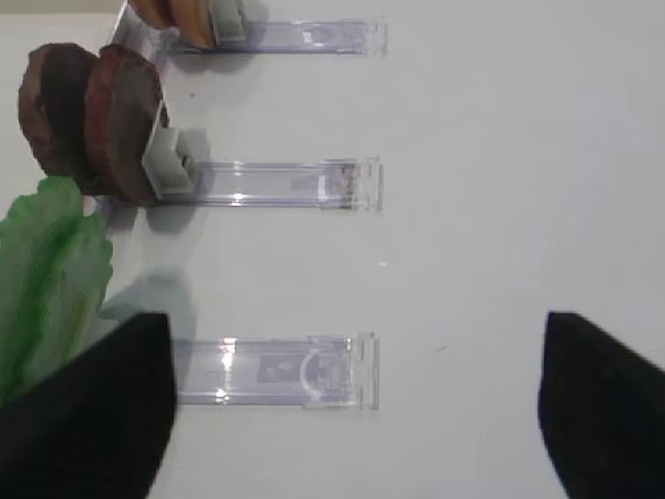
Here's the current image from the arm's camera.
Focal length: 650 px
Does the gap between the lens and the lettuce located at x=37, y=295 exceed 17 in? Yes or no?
No.

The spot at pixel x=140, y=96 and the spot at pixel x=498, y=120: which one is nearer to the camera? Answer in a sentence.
Of the spot at pixel x=140, y=96 and the spot at pixel x=498, y=120, the shallower in depth is the spot at pixel x=140, y=96.

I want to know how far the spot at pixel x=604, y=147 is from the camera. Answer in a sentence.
In camera coordinates, the spot at pixel x=604, y=147 has a depth of 16.3 in.

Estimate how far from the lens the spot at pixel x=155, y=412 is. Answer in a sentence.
In this image, the depth of the spot at pixel x=155, y=412 is roughly 4.5 in.

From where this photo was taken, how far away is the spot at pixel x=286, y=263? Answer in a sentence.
From where the picture was taken, the spot at pixel x=286, y=263 is about 15.1 in away.

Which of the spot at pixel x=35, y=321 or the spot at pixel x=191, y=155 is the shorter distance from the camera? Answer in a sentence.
In the comparison between the spot at pixel x=35, y=321 and the spot at pixel x=191, y=155, the closer to the camera is the spot at pixel x=35, y=321.

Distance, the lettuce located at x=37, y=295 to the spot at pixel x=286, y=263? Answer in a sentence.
The estimated distance from the spot at pixel x=286, y=263 to the lettuce located at x=37, y=295 is 5.7 in.

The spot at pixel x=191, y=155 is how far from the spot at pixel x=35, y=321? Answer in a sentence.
The estimated distance from the spot at pixel x=191, y=155 to the spot at pixel x=35, y=321 is 7.5 in.

